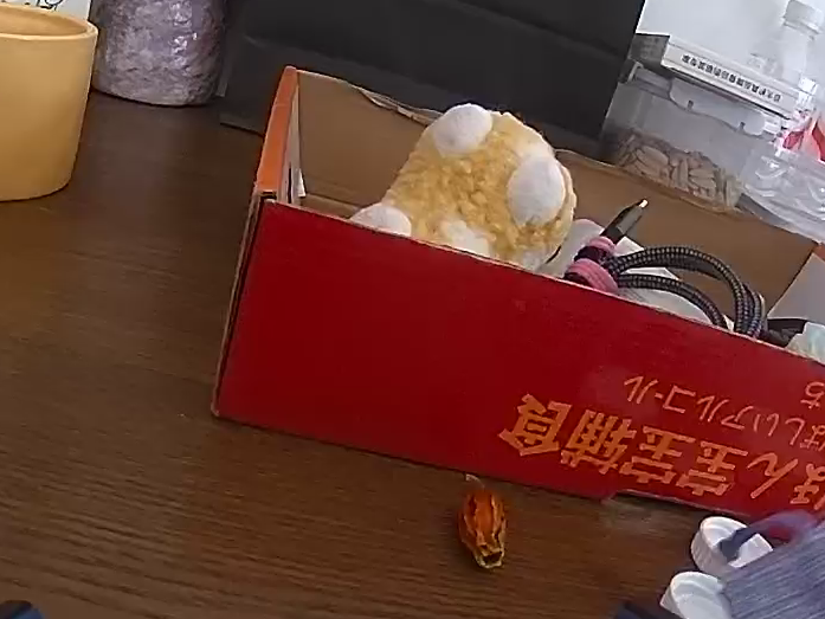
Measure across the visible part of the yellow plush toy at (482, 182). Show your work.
Actual size ≈ 6.0 cm
Endpoints: (403, 162), (575, 206)
Apparent size = √((575 − 403)² + (206 − 162)²) = 178 px
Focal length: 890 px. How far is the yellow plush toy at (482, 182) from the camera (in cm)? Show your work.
Distance from the camera = focal length × actual size ÷ apparent size = 890 × 6.0 ÷ 178 = 30.0 cm
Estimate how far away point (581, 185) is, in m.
0.455
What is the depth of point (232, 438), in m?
0.263
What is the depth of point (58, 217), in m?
0.375
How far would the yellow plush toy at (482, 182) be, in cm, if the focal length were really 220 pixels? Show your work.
Distance from the camera = focal length × actual size ÷ apparent size = 220 × 6.0 ÷ 178 = 7.4 cm
